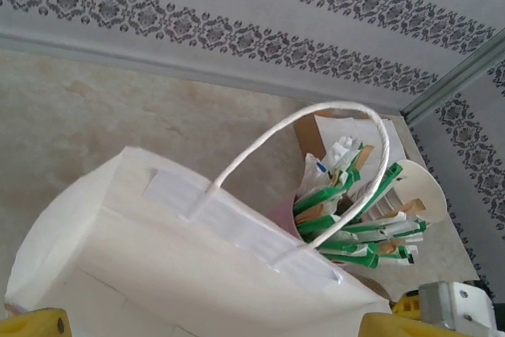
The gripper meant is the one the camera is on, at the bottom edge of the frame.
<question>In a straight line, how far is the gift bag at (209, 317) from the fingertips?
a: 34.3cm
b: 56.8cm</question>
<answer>a</answer>
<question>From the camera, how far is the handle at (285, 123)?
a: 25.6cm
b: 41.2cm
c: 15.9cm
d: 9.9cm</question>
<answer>a</answer>
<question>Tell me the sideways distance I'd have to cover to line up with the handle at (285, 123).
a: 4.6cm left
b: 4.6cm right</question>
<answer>b</answer>
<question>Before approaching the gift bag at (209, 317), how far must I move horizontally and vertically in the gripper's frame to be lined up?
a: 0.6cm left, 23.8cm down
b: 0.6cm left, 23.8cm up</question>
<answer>a</answer>
